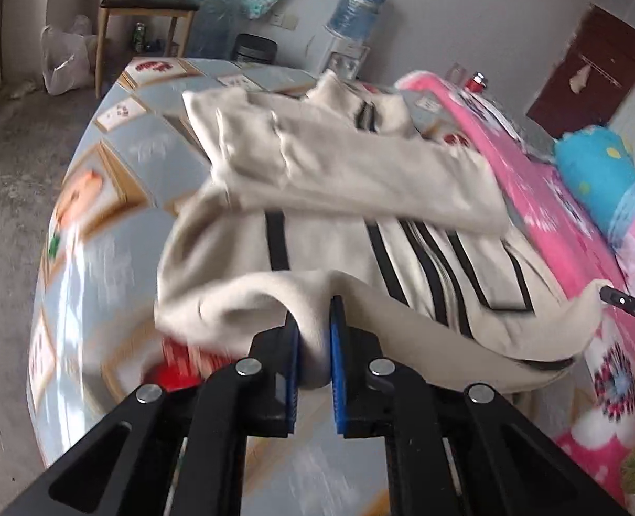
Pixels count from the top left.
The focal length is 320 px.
What is the depth value of the wooden chair located at 146,2?
(A) 31 inches
(B) 83 inches
(C) 51 inches
-> A
If you measured from the camera, would the pale blue patterned sheet located at 104,228 or the point at 189,458 be closer?
(A) the point at 189,458
(B) the pale blue patterned sheet located at 104,228
-> A
What is the distance between the camera and the point at 304,261?
(A) 11 inches
(B) 5 inches
-> A
Which object lies further away from the lens, the point at 244,105 or the point at 278,476?
(A) the point at 244,105
(B) the point at 278,476
-> A
